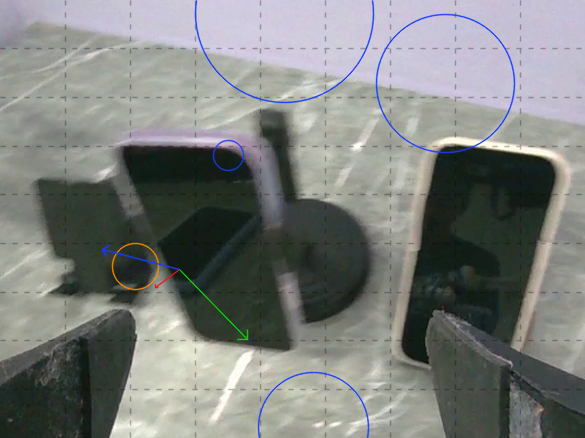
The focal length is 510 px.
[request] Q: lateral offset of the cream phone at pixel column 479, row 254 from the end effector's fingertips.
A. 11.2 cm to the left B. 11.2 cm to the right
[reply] B
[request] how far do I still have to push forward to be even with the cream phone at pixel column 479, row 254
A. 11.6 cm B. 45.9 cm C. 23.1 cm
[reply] A
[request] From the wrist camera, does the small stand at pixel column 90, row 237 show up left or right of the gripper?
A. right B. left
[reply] B
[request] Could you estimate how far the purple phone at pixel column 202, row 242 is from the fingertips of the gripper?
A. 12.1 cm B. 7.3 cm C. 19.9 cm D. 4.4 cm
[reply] A
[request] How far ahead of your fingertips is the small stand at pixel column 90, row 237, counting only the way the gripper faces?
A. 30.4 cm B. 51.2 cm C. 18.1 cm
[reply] C
